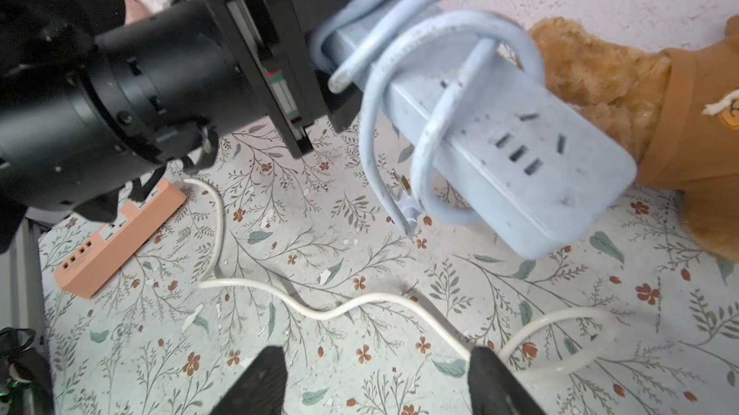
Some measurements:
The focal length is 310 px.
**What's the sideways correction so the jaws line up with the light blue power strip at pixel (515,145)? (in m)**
Roughly 0.047 m to the right for the light blue power strip at pixel (515,145).

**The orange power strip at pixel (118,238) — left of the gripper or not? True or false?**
true

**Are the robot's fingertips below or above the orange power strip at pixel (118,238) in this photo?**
The robot's fingertips appear below the orange power strip at pixel (118,238) in the photo.

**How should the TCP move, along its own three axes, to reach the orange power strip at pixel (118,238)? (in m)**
In the gripper's own frame, the offset from the fingertips to the orange power strip at pixel (118,238) is 0.331 m to the left, 0.145 m down and 0.266 m forward.

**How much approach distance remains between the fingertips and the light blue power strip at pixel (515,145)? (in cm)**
Still 4.1 cm.

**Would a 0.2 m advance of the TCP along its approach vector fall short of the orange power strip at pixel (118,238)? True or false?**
true

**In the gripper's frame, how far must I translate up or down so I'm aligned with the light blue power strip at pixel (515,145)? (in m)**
The TCP, moving up or down in gripper coordinates to center on the light blue power strip at pixel (515,145), needs to go 0.051 m up.

